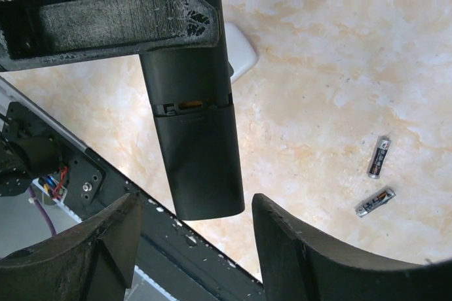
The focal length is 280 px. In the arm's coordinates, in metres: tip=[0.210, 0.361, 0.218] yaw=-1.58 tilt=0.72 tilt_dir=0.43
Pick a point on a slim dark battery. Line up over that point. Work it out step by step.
Slim dark battery: pixel (382, 146)
Where the gripper would land: (197, 195)
Gap right in the image: about 0.128 m
Gap up in the image: about 0.003 m
Image right, in the arm's axes = (cos(yaw), sin(yaw)) = (cos(-1.58), sin(-1.58)) = (-0.009, -1.000)
Image up, in the arm's axes = (-sin(yaw), cos(yaw)) = (1.000, -0.009)
Move = gap right * image right + gap up * image up = 0.128 * (-0.009, -1.000) + 0.003 * (1.000, -0.009) = (0.002, -0.128) m
Goal = tip + move = (0.210, 0.361) + (0.002, -0.128) = (0.212, 0.233) m
Length of the move = sqrt(0.002^2 + (-0.128)^2) = 0.128 m
Lined up before the move (within 0.02 m)? 0.128 >= 0.02, so no
